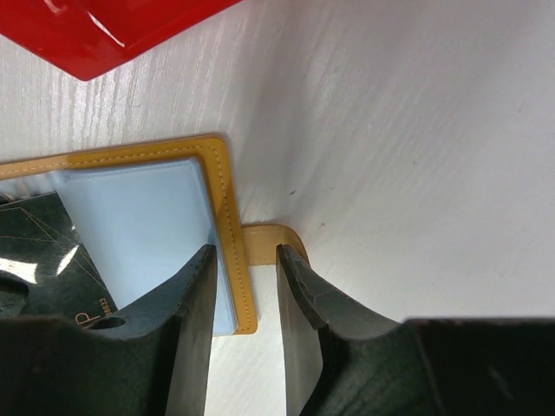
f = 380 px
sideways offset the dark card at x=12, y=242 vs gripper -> Approximately 9.4 cm to the left.
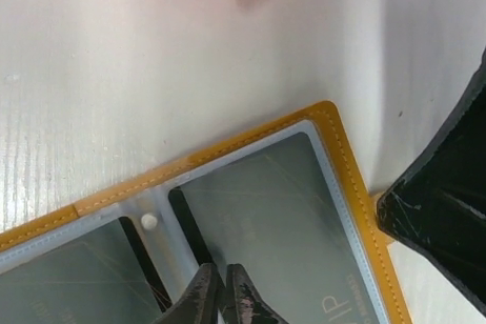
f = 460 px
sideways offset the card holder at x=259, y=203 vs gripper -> Approximately 1.4 cm to the right.
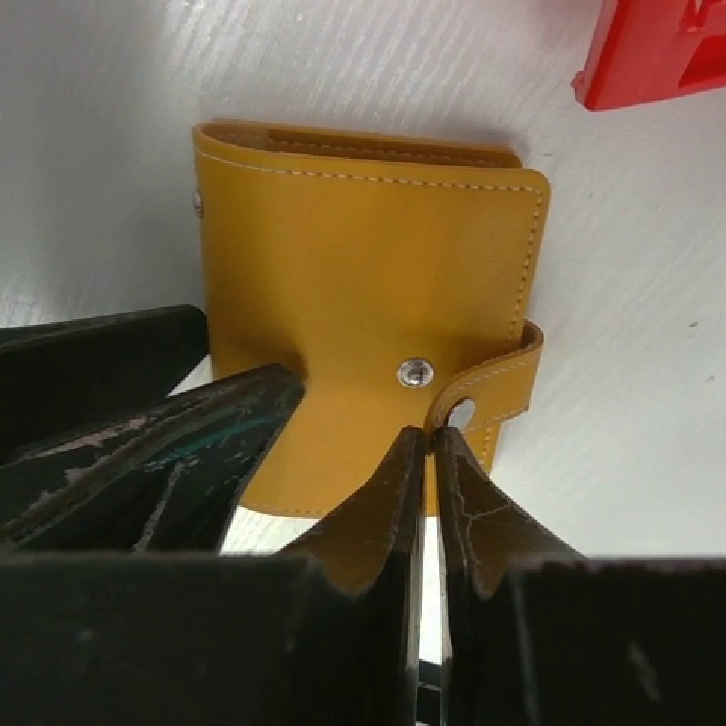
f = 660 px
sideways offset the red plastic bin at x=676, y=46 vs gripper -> Approximately 3.9 cm to the right.
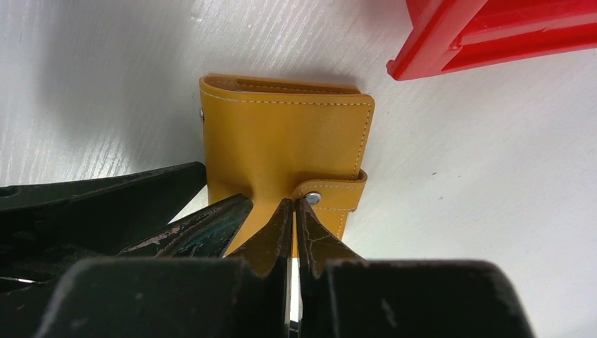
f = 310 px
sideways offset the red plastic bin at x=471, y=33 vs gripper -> Approximately 5.2 cm to the right.
